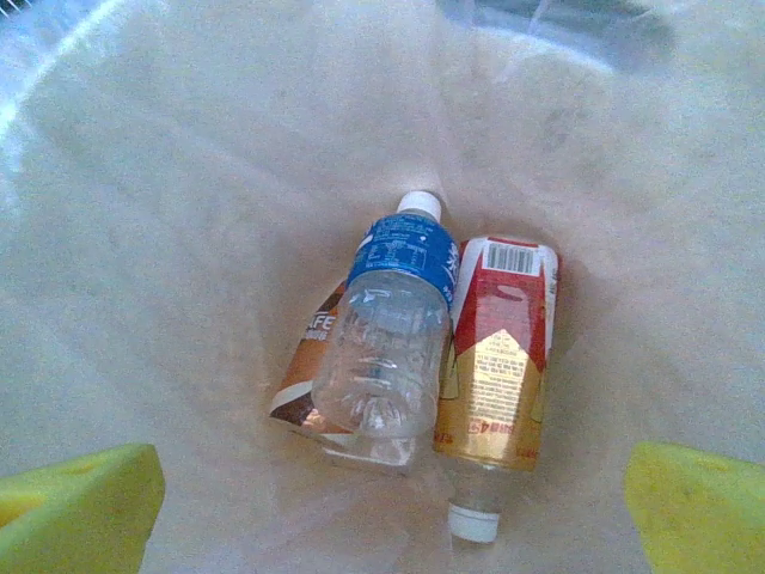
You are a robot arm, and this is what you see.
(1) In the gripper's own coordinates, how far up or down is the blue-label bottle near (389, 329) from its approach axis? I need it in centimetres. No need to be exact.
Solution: down by 5 cm
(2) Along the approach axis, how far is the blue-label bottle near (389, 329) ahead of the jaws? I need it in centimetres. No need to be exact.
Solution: approx. 14 cm
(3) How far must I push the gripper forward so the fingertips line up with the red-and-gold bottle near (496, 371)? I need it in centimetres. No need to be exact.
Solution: approx. 16 cm
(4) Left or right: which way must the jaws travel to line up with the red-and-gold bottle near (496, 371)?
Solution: right
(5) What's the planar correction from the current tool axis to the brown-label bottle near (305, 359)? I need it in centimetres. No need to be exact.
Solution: left by 5 cm, then down by 9 cm
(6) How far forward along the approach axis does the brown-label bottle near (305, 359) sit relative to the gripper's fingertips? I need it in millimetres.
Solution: approx. 175 mm
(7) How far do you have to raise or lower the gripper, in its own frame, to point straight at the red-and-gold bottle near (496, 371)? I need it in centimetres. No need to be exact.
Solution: down by 9 cm
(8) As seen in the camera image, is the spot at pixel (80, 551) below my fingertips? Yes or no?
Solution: yes
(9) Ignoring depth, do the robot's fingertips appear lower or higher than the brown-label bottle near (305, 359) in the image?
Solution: lower
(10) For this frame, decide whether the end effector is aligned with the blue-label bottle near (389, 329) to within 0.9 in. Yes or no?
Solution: no
